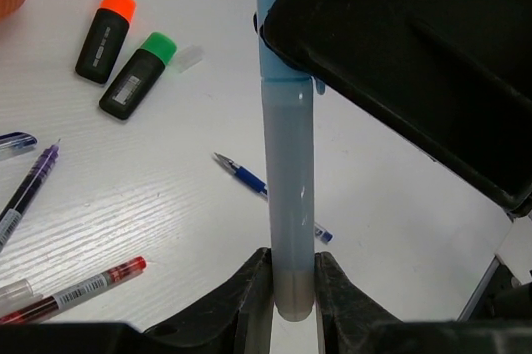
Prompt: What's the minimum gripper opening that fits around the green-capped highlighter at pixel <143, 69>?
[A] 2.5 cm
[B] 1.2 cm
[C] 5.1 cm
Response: A

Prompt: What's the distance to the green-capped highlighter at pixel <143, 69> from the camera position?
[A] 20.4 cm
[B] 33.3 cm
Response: B

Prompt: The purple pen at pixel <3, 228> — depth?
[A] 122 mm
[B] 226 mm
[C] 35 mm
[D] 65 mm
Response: B

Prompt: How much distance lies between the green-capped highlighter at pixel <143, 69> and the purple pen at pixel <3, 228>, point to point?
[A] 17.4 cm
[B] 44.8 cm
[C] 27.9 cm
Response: A

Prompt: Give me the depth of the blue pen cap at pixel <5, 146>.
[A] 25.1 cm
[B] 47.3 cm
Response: A

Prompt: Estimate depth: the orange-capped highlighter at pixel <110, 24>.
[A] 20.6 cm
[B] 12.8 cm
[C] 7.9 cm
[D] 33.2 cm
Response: D

